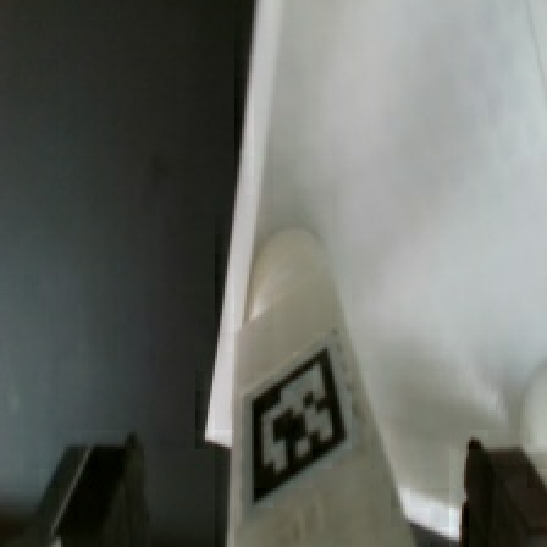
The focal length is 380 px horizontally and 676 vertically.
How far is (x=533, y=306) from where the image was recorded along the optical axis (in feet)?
0.506

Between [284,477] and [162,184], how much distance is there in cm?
9.0

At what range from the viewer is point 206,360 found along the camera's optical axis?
0.519ft

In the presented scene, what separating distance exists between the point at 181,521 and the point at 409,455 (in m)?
0.100

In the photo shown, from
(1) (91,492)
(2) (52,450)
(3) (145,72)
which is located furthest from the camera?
(2) (52,450)

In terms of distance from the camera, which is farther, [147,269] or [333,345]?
[147,269]

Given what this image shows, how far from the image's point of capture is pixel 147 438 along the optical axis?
0.165 metres

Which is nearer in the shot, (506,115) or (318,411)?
(318,411)

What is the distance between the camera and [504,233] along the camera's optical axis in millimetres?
148

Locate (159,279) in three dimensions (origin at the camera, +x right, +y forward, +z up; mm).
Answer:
(-46, 151, -2)

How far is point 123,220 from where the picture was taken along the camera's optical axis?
0.478ft

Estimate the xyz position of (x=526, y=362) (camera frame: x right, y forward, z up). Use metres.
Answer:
(0.102, 0.159, -0.022)

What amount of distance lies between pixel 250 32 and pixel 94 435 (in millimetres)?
114

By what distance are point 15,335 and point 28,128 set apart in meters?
0.048

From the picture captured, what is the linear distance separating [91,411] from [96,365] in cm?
1.3

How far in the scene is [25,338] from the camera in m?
0.154

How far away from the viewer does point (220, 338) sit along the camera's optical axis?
0.504 feet

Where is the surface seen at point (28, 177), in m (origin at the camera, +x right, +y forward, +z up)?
(-0.091, 0.141, 0.019)

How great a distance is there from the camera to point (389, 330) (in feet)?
0.508

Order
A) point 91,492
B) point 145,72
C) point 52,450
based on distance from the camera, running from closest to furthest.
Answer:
point 91,492 < point 145,72 < point 52,450

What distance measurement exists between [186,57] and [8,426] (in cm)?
11.7

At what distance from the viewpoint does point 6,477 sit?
167 millimetres

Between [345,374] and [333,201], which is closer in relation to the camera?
[345,374]
